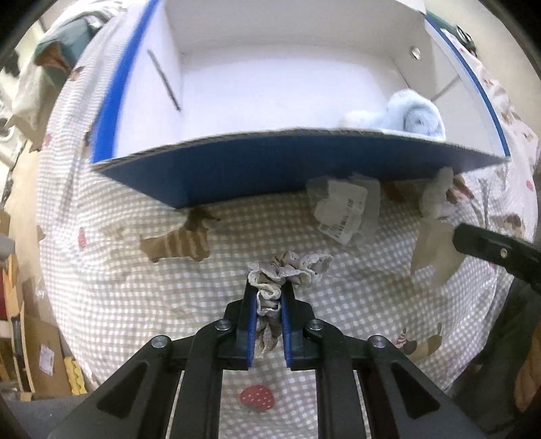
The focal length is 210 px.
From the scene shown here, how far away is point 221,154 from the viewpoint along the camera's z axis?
77 mm

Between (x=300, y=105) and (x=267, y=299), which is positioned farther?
(x=300, y=105)

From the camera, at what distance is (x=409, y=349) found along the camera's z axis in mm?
127

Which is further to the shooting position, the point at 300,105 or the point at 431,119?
the point at 300,105

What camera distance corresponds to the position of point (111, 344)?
11.7 centimetres

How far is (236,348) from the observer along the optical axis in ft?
0.23

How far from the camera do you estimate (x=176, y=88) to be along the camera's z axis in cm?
16.9

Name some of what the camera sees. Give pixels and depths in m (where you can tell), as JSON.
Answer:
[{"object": "blue-and-white box", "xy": [271, 162], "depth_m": 0.096}, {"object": "bedsheet", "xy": [135, 287], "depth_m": 0.148}, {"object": "grey lace-edged scrunchie", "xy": [287, 270]}, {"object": "tagged clear packet", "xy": [345, 208]}]

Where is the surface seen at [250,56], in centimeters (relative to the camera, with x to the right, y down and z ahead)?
(-2.3, -21.7, 19.4)

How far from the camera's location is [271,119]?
18.8cm

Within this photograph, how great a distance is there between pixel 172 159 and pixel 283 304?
0.08 meters

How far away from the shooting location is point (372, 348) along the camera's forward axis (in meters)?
0.06

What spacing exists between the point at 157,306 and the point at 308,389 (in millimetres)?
133

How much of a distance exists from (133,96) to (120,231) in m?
0.12

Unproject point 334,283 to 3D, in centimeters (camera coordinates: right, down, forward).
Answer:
(5.0, 4.1, 14.9)

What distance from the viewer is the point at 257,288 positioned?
110 mm

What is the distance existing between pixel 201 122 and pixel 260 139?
154 millimetres

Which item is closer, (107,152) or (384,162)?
(107,152)
